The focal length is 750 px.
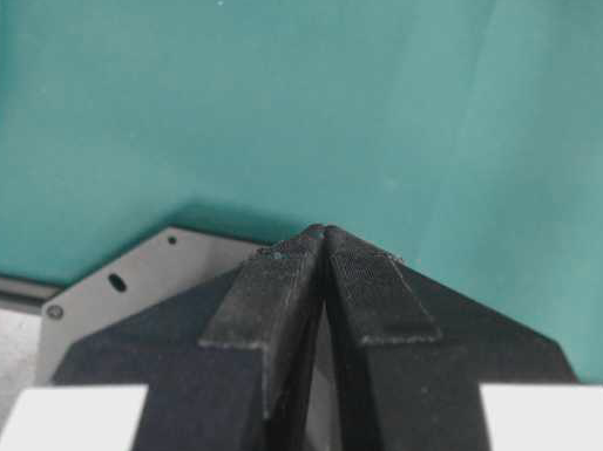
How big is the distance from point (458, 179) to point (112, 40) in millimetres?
197

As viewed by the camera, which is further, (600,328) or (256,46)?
(600,328)

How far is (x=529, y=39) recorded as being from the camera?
0.382 meters

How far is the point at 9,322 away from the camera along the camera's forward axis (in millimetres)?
439

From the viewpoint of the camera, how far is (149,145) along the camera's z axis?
1.311 feet

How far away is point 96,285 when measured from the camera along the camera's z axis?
16.27 inches

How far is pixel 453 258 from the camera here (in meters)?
0.425

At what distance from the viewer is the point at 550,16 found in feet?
1.240

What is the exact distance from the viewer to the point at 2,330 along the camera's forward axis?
0.441m

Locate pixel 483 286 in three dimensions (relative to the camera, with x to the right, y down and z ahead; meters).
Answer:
(0.106, 0.035, 0.431)

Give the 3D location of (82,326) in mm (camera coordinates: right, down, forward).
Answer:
(-123, 57, 422)

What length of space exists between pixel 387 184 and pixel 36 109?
19.1 cm

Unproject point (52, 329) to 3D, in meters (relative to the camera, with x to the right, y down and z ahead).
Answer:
(-0.140, 0.059, 0.422)

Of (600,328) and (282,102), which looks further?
(600,328)

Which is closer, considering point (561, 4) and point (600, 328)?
point (561, 4)

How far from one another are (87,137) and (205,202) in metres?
0.071

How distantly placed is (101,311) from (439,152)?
0.676 feet

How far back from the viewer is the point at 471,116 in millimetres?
396

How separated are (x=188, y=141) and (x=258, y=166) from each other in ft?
0.131

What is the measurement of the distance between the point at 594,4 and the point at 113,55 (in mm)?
247

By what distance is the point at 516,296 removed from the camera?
1.423 feet
